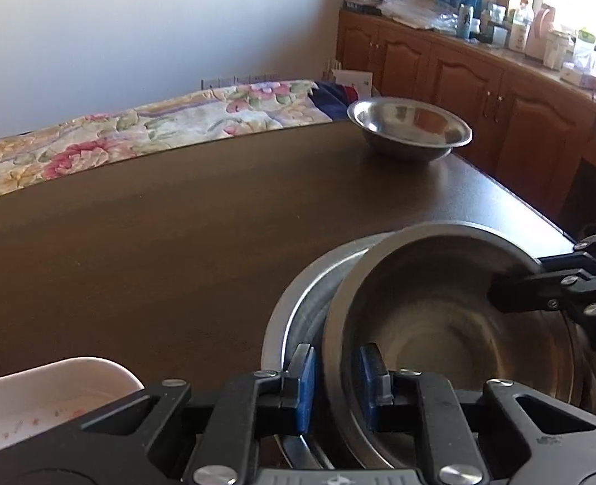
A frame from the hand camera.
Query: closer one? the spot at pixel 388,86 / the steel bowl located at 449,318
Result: the steel bowl located at 449,318
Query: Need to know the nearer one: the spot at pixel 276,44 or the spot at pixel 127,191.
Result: the spot at pixel 127,191
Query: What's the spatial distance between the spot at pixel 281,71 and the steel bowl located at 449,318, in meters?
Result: about 2.13 m
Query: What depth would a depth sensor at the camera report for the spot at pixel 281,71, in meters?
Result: about 2.09 m
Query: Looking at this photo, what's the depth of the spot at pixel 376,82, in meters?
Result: about 1.88 m
